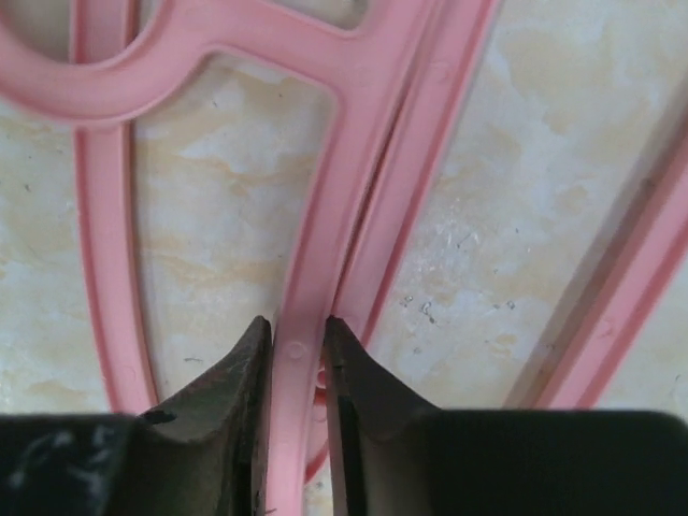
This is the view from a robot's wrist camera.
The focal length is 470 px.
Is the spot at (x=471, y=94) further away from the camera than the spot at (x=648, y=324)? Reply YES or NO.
NO.

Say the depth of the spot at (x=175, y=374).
16.0 centimeters.

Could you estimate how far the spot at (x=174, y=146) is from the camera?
13.8 centimeters.

